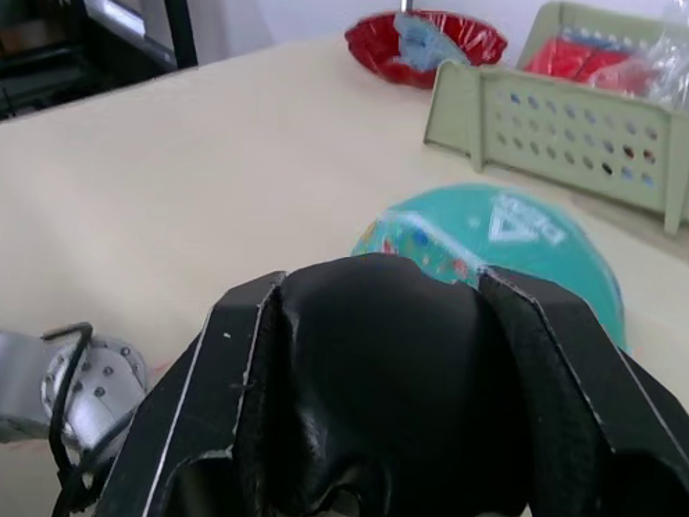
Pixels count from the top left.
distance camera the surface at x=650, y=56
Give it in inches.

approx. 20.2 in

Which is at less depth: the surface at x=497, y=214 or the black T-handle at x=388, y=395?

the black T-handle at x=388, y=395

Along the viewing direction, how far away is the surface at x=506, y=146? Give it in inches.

approx. 22.4 in

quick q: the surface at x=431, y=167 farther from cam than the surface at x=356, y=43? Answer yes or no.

no

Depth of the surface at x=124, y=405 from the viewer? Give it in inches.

approx. 11.4 in

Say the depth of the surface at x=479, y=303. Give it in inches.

approx. 3.4 in

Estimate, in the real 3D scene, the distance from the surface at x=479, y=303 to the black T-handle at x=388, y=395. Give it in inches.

approx. 1.0 in

